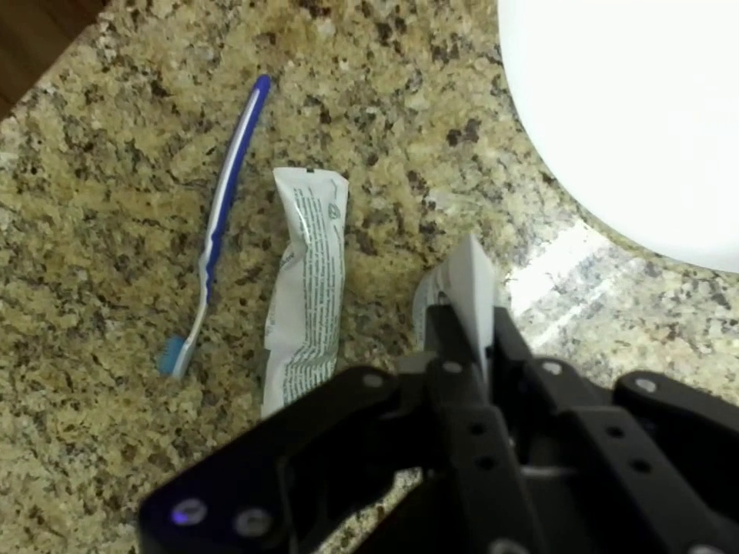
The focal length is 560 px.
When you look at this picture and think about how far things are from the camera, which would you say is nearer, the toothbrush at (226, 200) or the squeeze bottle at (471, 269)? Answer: Going with the squeeze bottle.
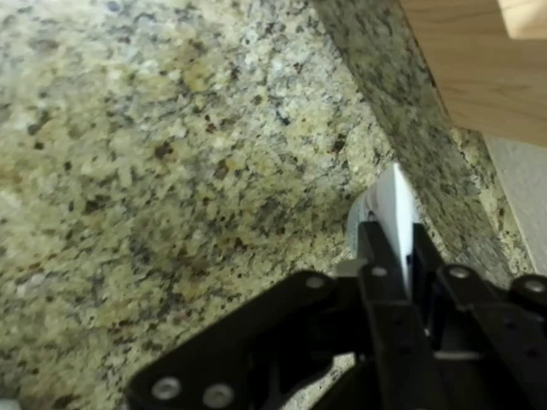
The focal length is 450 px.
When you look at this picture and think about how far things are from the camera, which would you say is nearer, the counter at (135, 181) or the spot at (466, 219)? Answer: Going with the counter at (135, 181).
